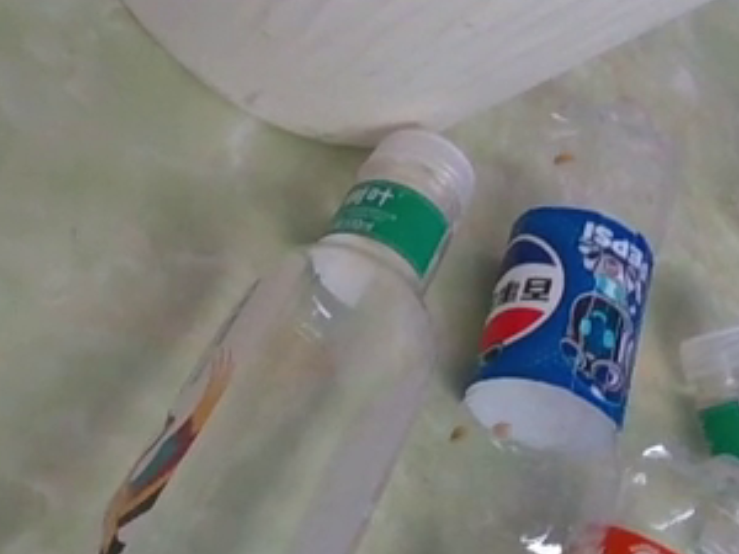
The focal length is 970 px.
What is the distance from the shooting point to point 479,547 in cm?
36.7

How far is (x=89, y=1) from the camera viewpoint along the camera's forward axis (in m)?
0.33

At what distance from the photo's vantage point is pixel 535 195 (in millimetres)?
438

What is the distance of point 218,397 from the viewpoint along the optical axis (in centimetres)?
26.9

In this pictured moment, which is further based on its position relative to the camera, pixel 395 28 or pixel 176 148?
pixel 176 148

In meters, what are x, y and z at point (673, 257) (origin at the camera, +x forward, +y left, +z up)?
(0.485, -0.146, 0.010)

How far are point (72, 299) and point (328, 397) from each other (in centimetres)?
8.8

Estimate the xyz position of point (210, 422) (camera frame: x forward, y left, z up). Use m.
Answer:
(0.262, 0.044, -0.040)

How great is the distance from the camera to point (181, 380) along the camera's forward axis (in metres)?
0.32

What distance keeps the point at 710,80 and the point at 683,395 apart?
0.611ft

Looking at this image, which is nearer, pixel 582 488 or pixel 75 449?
pixel 75 449

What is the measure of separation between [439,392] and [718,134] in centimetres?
25.5

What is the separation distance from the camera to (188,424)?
26.2 cm

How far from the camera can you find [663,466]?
1.373 ft

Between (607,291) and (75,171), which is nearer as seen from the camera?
(75,171)

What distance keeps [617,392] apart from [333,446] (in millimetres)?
120

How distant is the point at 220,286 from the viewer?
0.33 metres

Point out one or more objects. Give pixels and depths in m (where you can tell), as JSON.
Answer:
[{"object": "green neck band", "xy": [392, 222]}, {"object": "Pepsi bottle", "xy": [560, 316], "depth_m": 0.353}]
